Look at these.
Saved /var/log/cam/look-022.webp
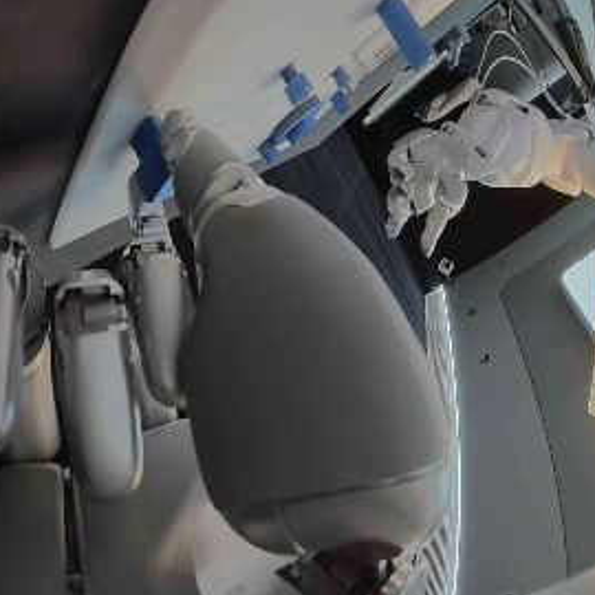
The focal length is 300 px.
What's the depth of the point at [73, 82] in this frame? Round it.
Close to 7 centimetres.
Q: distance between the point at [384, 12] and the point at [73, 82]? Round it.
My estimate is 17 centimetres.
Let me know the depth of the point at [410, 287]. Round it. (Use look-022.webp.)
That's 266 centimetres.
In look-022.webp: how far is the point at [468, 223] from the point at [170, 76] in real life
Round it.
My estimate is 325 centimetres.
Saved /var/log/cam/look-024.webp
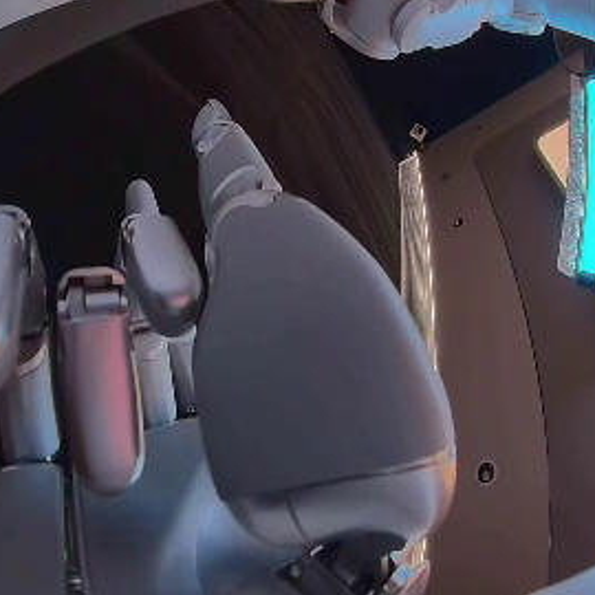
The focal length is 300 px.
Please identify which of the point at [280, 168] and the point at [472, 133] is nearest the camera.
The point at [280, 168] is nearer the lens.
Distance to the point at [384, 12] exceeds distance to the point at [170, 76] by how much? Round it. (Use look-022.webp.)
6 centimetres.
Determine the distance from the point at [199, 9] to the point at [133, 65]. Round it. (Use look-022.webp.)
Around 3 centimetres.
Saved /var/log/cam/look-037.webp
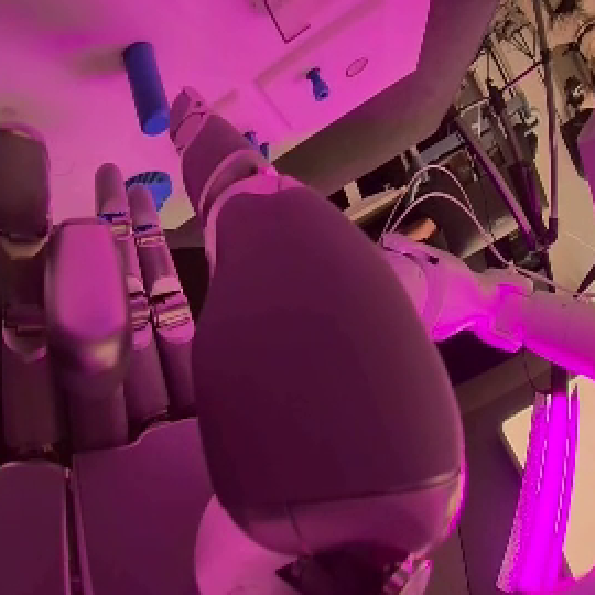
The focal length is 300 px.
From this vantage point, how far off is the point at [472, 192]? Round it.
140 centimetres.
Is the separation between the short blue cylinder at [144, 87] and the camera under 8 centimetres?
No.
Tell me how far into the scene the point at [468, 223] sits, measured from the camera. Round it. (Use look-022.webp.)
Roughly 276 centimetres.
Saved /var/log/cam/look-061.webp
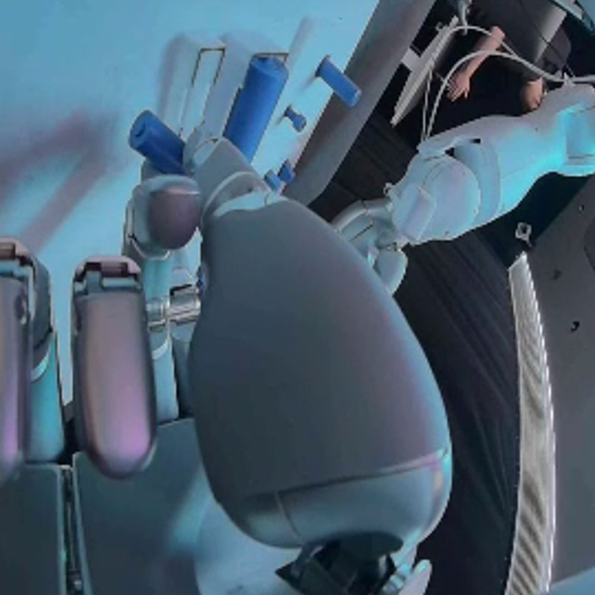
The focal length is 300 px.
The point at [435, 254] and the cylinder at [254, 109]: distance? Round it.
Somewhere around 189 centimetres.
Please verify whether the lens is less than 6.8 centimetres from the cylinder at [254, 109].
No.
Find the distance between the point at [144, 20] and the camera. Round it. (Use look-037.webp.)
The camera is 11 centimetres from the point at [144, 20].
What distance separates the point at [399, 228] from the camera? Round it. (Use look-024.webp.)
It's 236 centimetres away.
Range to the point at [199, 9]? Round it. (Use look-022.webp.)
I'd estimate 7 centimetres.
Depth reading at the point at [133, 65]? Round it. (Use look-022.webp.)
8 centimetres, roughly.
